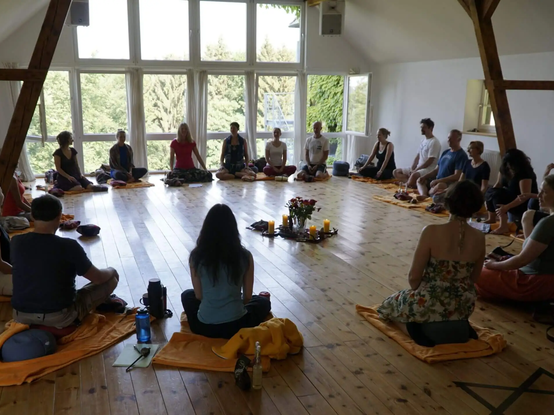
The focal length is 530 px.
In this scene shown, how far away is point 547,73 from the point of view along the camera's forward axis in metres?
7.26

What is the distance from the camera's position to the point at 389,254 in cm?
518

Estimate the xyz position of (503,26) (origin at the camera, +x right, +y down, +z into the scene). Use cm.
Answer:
(306, -245, 733)

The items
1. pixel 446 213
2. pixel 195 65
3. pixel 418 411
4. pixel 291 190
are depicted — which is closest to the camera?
pixel 418 411

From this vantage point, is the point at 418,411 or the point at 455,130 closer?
the point at 418,411

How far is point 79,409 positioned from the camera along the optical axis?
2525 millimetres

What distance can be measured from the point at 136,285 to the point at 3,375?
1.48m

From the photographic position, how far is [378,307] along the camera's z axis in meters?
3.66

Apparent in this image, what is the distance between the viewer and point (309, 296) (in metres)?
4.02

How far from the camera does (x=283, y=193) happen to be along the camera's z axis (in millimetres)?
8185

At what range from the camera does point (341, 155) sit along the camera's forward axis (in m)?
11.8

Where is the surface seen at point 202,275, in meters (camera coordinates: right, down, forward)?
(-0.42, 0.39, 2.98)

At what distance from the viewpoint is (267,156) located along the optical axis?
9.62m

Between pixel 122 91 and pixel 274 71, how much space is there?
3054 mm

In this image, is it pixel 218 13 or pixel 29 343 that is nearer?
pixel 29 343

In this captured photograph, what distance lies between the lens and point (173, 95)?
401 inches

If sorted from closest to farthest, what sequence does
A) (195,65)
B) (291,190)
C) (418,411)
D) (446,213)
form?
1. (418,411)
2. (446,213)
3. (291,190)
4. (195,65)

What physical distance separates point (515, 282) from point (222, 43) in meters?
8.00

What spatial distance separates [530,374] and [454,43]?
665cm

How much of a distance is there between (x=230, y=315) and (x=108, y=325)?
2.86 feet

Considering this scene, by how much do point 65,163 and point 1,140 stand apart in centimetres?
231

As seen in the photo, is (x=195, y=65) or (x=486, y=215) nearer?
(x=486, y=215)

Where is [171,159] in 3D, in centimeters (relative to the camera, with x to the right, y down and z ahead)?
(-185, -84, 909)
